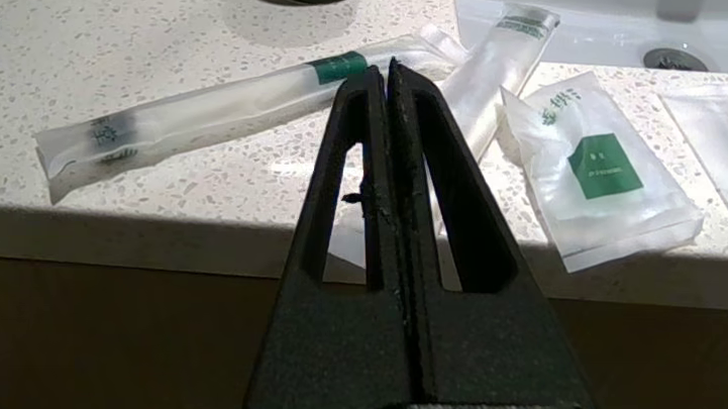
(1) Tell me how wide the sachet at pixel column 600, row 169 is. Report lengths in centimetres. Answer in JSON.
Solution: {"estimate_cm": 6.0}
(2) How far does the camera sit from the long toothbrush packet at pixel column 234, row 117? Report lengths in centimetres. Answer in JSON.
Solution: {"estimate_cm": 32.2}
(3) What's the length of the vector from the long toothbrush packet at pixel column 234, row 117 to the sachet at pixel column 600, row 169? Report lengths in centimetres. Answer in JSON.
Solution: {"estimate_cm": 16.9}
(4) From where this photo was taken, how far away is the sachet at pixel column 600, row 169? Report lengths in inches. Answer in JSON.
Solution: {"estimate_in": 11.3}
